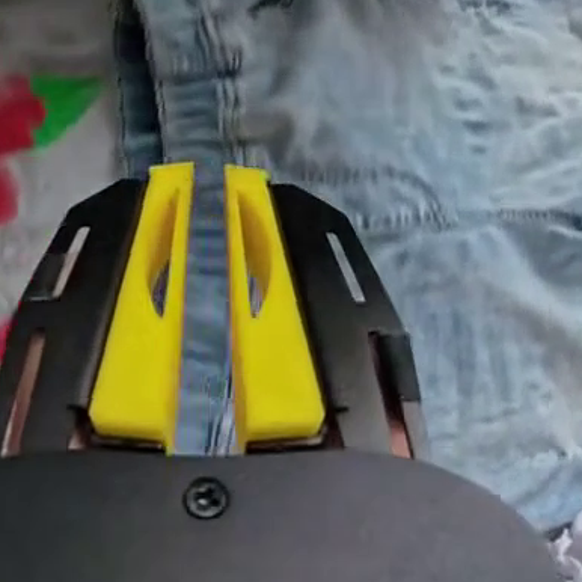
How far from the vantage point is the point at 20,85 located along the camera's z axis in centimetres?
23.0

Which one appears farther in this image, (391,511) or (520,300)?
(520,300)

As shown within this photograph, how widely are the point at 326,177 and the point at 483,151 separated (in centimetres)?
12.6

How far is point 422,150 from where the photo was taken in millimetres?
281

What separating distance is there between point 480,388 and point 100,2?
1.283 ft

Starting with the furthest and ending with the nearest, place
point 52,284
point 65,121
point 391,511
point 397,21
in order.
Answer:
point 397,21
point 65,121
point 52,284
point 391,511

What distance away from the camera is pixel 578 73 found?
313mm

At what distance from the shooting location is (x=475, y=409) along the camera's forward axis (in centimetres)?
28.0

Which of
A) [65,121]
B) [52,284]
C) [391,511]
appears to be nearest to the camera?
[391,511]

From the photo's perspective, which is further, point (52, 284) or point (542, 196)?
point (542, 196)

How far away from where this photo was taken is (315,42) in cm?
27.1

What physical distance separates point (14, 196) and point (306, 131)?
200 millimetres

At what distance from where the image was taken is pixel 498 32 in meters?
0.301

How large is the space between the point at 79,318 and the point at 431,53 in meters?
0.321

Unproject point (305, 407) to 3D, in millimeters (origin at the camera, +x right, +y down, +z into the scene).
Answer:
(3, 20, 72)

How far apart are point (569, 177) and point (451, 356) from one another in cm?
16.8

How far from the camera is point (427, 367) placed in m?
0.273

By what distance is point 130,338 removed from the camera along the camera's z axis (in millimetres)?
75

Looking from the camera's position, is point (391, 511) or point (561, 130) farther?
point (561, 130)

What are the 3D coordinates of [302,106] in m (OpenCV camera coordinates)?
(0.010, -0.122, 0.266)

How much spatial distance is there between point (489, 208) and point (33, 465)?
30.4 cm

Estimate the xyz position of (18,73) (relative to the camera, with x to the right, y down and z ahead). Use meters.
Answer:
(-0.193, -0.146, 0.230)

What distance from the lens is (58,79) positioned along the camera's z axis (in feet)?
0.773
